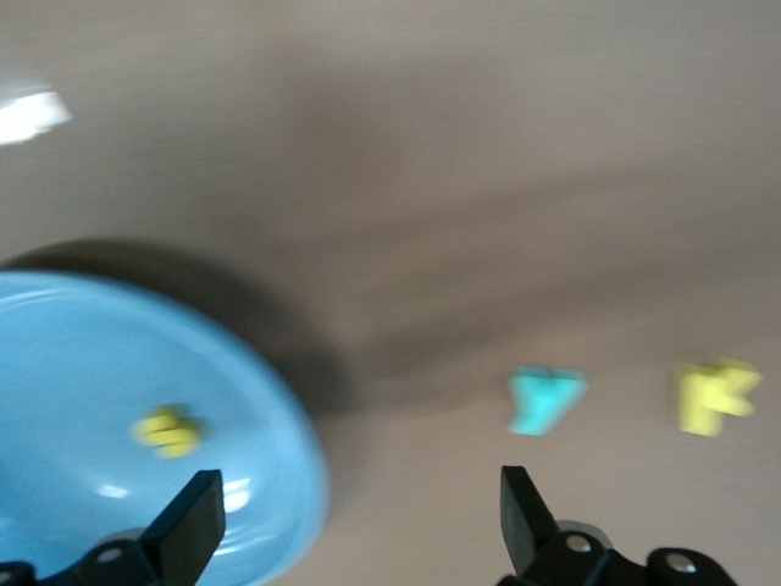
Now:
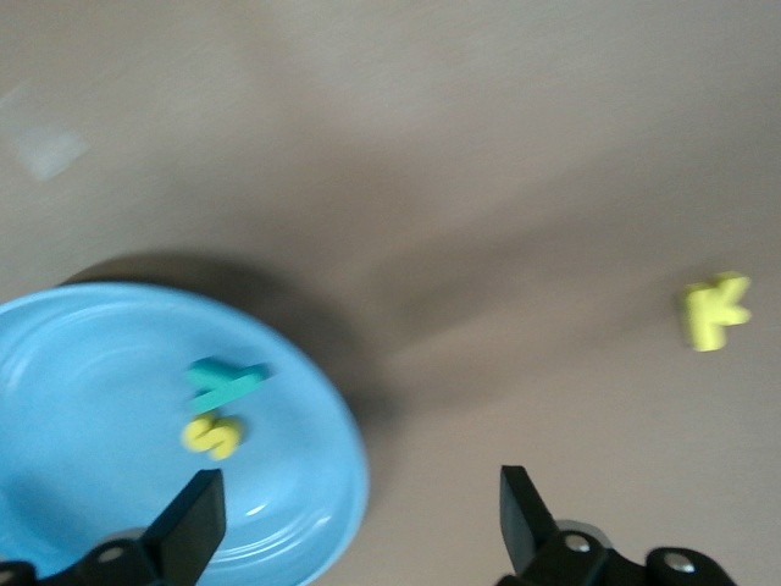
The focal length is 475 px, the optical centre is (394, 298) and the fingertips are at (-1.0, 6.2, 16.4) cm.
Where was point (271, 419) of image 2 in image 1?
[224, 422]
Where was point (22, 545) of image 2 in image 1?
out of view
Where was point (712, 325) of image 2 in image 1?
[705, 409]
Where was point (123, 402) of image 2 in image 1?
[73, 385]
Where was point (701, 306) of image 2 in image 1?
[696, 389]
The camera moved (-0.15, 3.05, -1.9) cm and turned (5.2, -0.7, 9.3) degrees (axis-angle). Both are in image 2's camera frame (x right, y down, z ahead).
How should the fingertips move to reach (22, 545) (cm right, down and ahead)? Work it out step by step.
In image 1: out of view, so can't triangulate
Depth ≈ 23.9 cm
Right of the camera ≈ -18.9 cm
Down from the camera ≈ 12.5 cm
Offset = (right, down, depth) - fingertips = (-18.9, 12.5, 23.9) - (-1.0, 6.2, 16.4) = (-17.9, 6.3, 7.5) cm
Is that point where the fingertips would close? no
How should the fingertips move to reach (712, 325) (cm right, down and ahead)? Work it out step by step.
In image 1: (705, 409)
Lens distortion: small
Without the rotation = (705, 409) rotated by (-5.2, 0.7, -9.3) degrees = (738, 402)
Parallax in y = 402 - 325 = 77 px
Pixels from centre = 402 - 298 = 104 px
Depth = (focal length * move down - pixels from centre * move ahead) / parallax = (475 * 3.05 - 104 * (-1.9)) / 77 = (1448.75 - (-197.6)) / 77 = 1646.35 / 77 = 21.4 cm
Right of the camera ≈ 14.5 cm
Down from the camera ≈ 1.2 cm
Offset = (right, down, depth) - fingertips = (14.5, 1.2, 21.4) - (-1.0, 6.2, 16.4) = (15.5, -5.0, 5.0) cm
Is that point where the fingertips would close? no
